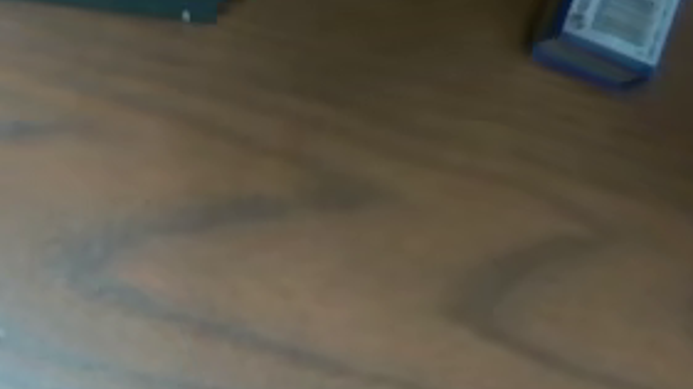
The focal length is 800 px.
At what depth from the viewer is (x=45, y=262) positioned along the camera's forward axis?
0.839ft

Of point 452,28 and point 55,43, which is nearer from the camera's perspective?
point 55,43

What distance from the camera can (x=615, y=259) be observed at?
314 mm

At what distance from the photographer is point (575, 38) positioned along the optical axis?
0.292 m

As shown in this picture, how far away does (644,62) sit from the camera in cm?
29.7

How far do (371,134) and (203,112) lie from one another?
60 mm

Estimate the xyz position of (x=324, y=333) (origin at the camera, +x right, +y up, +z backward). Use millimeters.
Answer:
(-9, -49, -281)

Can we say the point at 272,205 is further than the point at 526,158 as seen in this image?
No

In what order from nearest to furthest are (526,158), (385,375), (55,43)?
(55,43)
(385,375)
(526,158)

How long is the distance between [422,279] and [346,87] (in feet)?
0.239

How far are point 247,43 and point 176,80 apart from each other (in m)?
0.028

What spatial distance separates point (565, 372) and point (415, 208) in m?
0.081

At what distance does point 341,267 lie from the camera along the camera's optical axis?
285mm

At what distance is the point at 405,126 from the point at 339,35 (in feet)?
0.131

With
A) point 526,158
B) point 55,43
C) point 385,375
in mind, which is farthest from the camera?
point 526,158

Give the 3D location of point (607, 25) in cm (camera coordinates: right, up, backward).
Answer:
(8.4, 5.5, -29.4)

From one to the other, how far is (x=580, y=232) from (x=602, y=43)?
6.7 centimetres

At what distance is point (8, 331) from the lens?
0.250 meters

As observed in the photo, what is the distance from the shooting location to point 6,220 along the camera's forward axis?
253 mm

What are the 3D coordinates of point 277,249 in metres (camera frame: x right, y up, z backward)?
(-0.025, -0.019, -0.279)

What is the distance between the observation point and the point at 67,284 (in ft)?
0.844

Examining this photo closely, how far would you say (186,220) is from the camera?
0.271m
